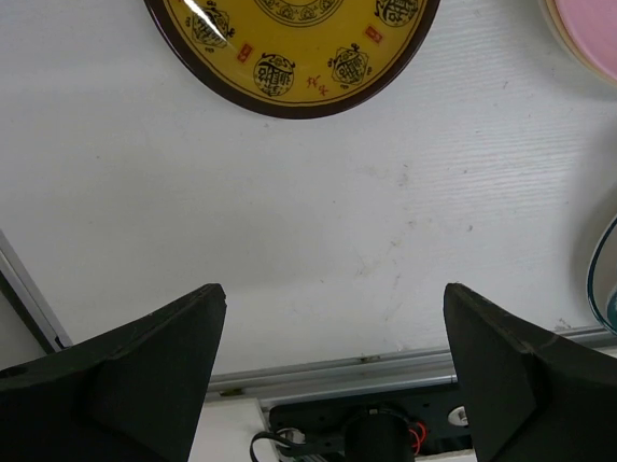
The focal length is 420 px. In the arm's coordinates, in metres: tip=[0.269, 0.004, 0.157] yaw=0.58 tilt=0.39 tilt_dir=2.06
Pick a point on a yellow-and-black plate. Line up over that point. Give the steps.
Yellow-and-black plate: at (296, 36)
Where the gripper would land: (330, 165)
Offset right in the picture ~ -0.016 m
Offset up in the picture ~ 0.078 m
Picture right, in the arm's axes = (cos(yaw), sin(yaw)) = (cos(0.58), sin(0.58)) = (0.836, 0.548)
Picture up, in the arm's axes = (-sin(yaw), cos(yaw)) = (-0.548, 0.836)
Move = offset right * picture right + offset up * picture up = -0.016 * (0.836, 0.548) + 0.078 * (-0.548, 0.836) = (-0.056, 0.056) m
Target = tip + move = (0.269, 0.004) + (-0.056, 0.056) = (0.213, 0.060) m
Distance to move = sqrt((-0.056)**2 + 0.056**2) = 0.079 m
Lined up before moving (within 0.02 m)? 0.079 >= 0.02, so no
